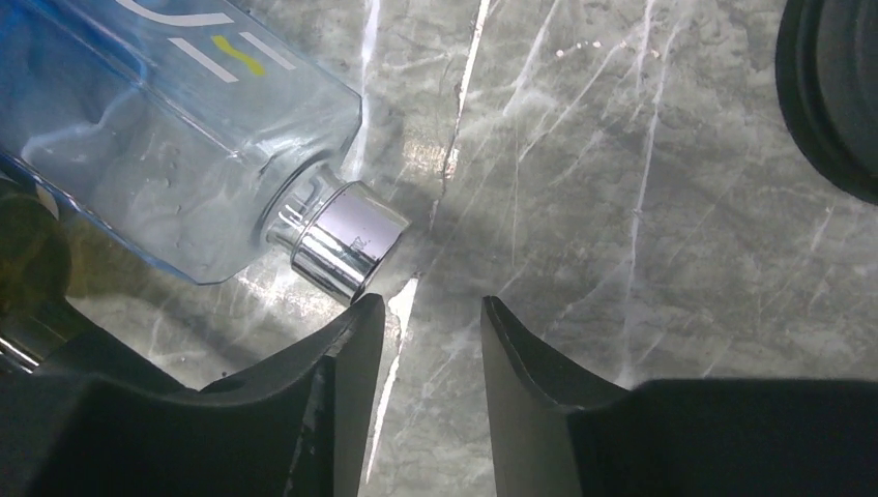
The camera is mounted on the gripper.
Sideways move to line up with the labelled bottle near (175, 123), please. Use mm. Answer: Left: 61 mm
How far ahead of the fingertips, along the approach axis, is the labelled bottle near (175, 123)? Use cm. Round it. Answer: 1 cm
